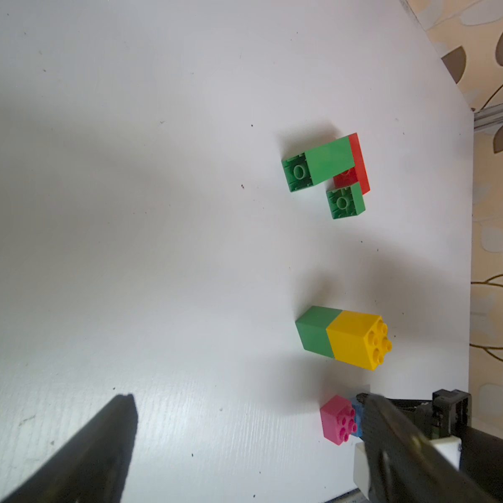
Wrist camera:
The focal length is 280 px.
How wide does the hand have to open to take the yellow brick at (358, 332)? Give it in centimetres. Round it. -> 6 centimetres.
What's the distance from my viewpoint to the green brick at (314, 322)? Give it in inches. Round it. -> 11 inches.
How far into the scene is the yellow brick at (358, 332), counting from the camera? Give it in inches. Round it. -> 9 inches.
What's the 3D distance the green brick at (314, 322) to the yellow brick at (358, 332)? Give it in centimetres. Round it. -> 5 centimetres.
